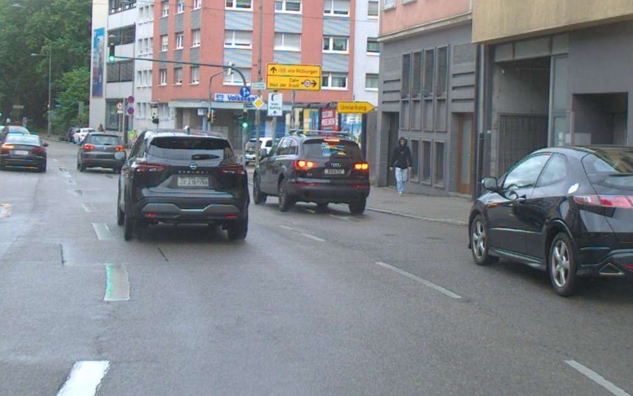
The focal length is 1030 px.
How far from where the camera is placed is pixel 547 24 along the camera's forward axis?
22889 millimetres

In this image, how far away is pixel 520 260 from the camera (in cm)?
1161

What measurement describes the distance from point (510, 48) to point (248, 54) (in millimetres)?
54092

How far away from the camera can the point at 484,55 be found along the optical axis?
2762cm

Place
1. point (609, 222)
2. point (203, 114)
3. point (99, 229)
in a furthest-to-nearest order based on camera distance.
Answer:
1. point (203, 114)
2. point (99, 229)
3. point (609, 222)

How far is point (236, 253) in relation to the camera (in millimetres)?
13895

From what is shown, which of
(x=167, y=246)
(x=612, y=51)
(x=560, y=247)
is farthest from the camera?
(x=612, y=51)

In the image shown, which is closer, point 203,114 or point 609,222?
point 609,222

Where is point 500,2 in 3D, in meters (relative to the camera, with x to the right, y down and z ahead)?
(4.63, -4.67, 25.57)

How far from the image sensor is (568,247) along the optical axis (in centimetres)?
1025

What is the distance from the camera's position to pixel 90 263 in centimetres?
1240

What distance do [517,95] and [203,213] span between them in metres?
15.3

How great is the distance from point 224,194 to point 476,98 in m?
15.1

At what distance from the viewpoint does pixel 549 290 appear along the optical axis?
1061 cm

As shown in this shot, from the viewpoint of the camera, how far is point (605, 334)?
8.28 metres

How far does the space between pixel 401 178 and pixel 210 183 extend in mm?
18597

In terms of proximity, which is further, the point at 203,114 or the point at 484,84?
the point at 203,114

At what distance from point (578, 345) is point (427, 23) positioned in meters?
25.3

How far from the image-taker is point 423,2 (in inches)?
1285

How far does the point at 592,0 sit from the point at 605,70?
4.71ft

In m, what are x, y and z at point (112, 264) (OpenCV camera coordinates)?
(-2.44, 0.76, 12.50)

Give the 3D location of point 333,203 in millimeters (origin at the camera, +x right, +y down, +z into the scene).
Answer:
(371, 106, 22708)

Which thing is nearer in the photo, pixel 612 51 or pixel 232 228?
pixel 232 228
